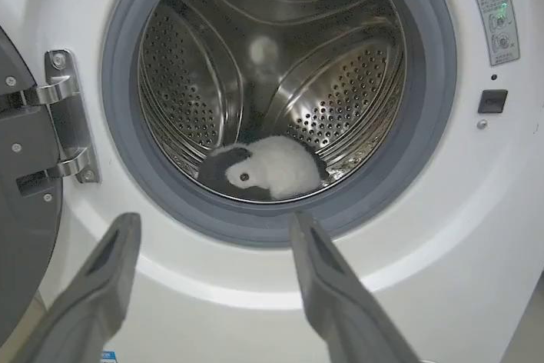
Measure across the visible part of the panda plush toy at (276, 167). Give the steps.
True size: about 16.0 cm
Opposite edges: (201, 183), (320, 159)
Size in the image = sqrt((320 - 201)^2 + (183 - 159)^2) = 121 px
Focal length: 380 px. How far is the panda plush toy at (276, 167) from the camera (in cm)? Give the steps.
Distance = focal length * true size / size in the image = 380 * 16.0 / 121 = 50.2 cm
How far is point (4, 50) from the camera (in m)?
0.306
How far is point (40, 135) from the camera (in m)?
0.345
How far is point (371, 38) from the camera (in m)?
0.397
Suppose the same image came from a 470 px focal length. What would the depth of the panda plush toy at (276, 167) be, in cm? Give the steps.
Distance = focal length * true size / size in the image = 470 * 16.0 / 121 = 62.1 cm
